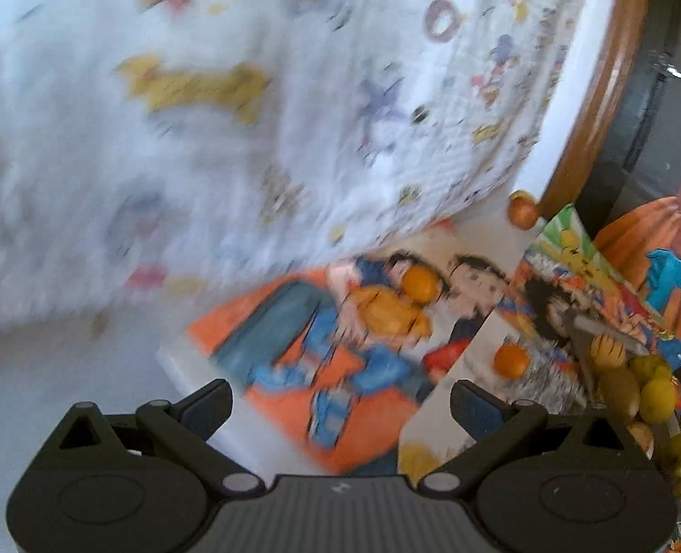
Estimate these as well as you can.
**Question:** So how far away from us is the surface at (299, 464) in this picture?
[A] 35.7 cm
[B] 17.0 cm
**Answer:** B

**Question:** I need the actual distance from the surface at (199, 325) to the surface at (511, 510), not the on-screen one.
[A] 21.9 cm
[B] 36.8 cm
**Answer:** A

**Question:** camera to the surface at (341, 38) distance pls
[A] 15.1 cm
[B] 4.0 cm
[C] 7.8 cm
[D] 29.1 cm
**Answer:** A

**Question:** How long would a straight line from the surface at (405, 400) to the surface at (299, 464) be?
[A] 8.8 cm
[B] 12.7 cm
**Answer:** A

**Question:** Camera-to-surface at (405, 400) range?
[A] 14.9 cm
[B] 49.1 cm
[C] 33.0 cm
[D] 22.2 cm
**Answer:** D

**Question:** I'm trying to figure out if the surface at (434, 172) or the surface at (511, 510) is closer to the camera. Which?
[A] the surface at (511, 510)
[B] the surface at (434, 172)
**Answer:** A

